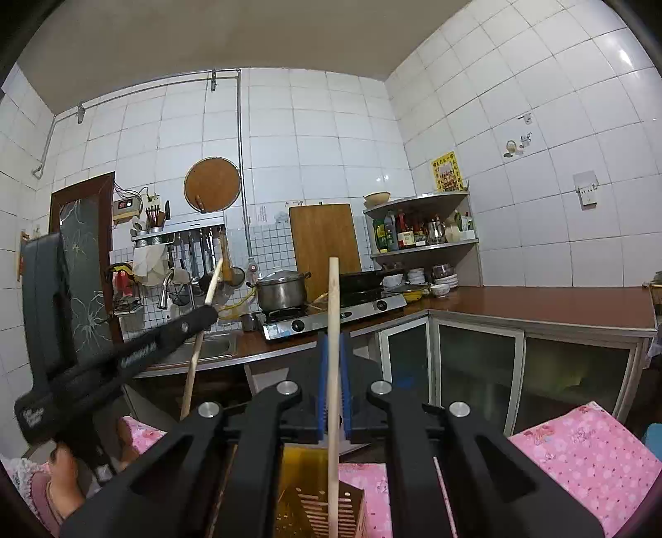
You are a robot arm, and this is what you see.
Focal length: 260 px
How do the spot at pixel x=399, y=399 and the spot at pixel x=421, y=99 compare, which is closer to the camera?
The spot at pixel x=399, y=399.
How do the spot at pixel x=460, y=175 and the spot at pixel x=527, y=211 compare, which is closer to the camera?
The spot at pixel x=527, y=211.
How do the spot at pixel x=221, y=244 and the spot at pixel x=505, y=357 compare, which is closer to the camera?
The spot at pixel x=505, y=357.
What is the true 3D distance from the spot at pixel x=460, y=175 to the spot at pixel x=527, y=211?
Around 57 centimetres.
the depth at the spot at pixel x=179, y=92?
Around 127 centimetres.
Distance, the spot at pixel x=221, y=244 to the spot at pixel x=399, y=399?
Around 147 centimetres.
Roughly how far is the spot at pixel x=421, y=99 from the spot at pixel x=505, y=357 in the actual scene?
Around 189 centimetres.
